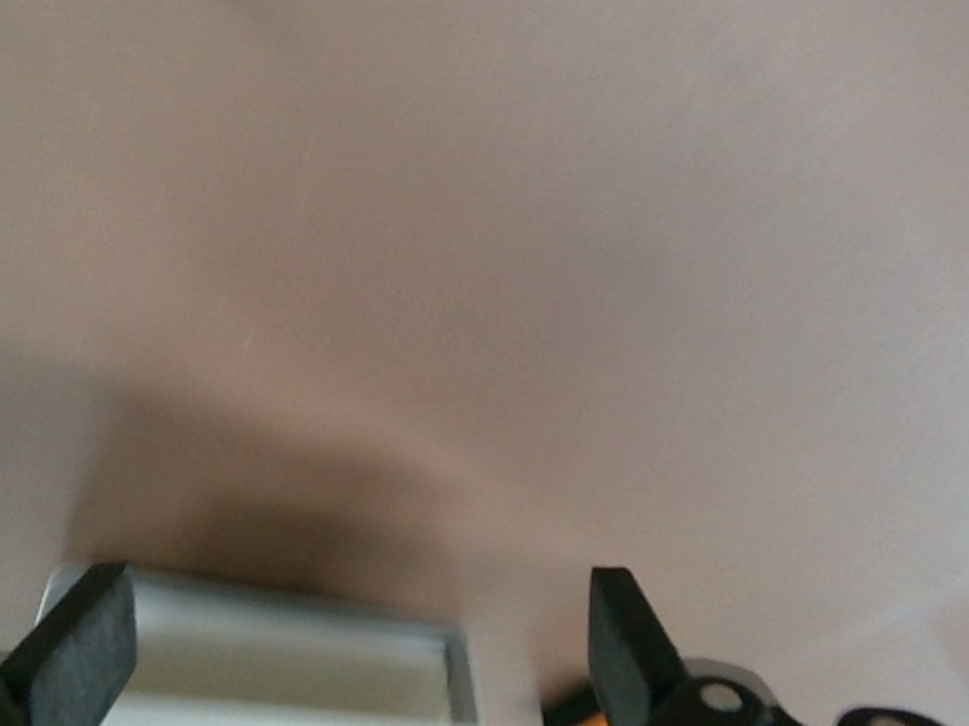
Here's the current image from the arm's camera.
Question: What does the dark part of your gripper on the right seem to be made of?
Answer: Black plastic or coated metal

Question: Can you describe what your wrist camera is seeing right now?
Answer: Most of my view is a plain, pale brownish-grey surface. At the bottom I can see my two dark gripper fingers, with a pale, rectangular object that has a grey rim near the left one. A small bit of something black and orange shows beside the right finger.

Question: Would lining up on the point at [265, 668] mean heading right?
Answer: nope

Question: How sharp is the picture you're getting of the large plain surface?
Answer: Soft and rather blurry

